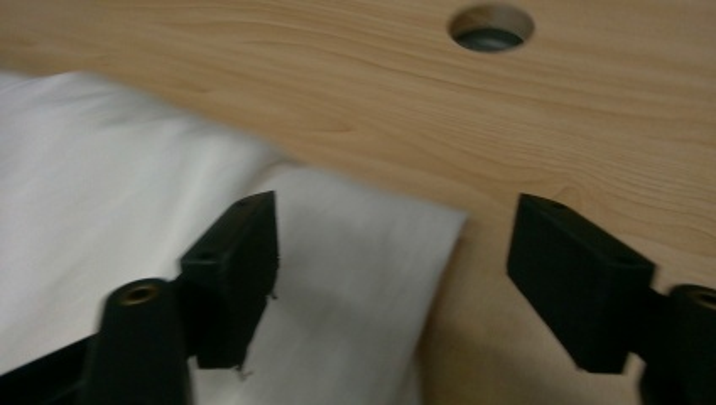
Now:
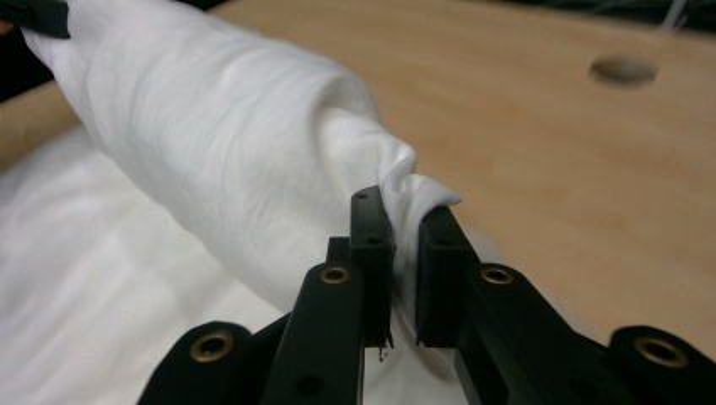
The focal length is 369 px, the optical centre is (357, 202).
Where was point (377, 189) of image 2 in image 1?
moved
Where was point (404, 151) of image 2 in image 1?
moved
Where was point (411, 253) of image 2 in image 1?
moved
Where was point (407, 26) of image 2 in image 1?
out of view
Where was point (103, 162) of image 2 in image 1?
out of view
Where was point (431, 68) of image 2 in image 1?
[240, 59]
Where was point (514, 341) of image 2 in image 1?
on the gripper
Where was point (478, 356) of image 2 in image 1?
on the gripper
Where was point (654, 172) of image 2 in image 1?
hidden
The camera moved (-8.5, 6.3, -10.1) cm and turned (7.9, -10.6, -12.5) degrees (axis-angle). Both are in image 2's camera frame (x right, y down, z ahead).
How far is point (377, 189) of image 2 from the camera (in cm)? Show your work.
Match in image 1: it moved, so can't triangulate
Depth by eye ≈ 10.5 cm
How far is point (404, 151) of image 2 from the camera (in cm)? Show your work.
Match in image 1: it moved, so can't triangulate
Depth by eye ≈ 10.7 cm
